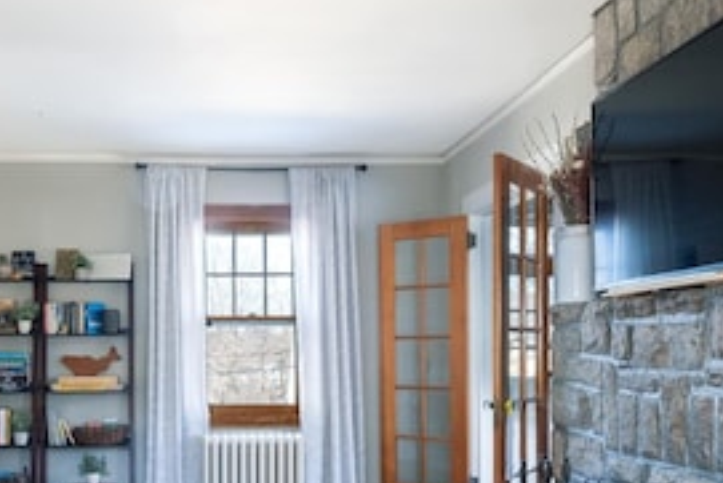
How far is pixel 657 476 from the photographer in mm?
2752

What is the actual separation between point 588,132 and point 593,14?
580 mm

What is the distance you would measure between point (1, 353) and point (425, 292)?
302 cm

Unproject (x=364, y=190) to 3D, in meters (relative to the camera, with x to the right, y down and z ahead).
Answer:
(-0.02, -0.35, 5.99)

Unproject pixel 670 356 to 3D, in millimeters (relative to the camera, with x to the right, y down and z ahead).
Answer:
(977, 390, 2754)

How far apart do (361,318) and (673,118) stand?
3372 mm

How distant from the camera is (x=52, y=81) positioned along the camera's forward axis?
403 cm

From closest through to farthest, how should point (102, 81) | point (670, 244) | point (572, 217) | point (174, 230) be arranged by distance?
point (670, 244)
point (572, 217)
point (102, 81)
point (174, 230)

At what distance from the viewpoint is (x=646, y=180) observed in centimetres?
286

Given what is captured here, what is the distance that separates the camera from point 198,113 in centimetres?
467

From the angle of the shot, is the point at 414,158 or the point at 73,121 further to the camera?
the point at 414,158

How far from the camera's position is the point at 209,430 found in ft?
17.8

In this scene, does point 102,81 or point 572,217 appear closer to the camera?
point 572,217

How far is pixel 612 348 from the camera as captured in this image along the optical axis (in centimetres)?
310

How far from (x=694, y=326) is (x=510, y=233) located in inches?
54.3

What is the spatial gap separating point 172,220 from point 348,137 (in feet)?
4.39

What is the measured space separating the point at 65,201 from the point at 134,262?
665 mm

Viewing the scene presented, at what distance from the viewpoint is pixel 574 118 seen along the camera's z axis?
13.5ft

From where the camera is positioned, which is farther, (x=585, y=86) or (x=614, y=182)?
(x=585, y=86)

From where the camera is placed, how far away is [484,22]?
3.69 m

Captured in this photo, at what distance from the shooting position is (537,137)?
4.57 meters

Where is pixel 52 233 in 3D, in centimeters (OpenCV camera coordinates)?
(-223, -6, 544)

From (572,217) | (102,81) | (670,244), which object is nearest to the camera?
(670,244)
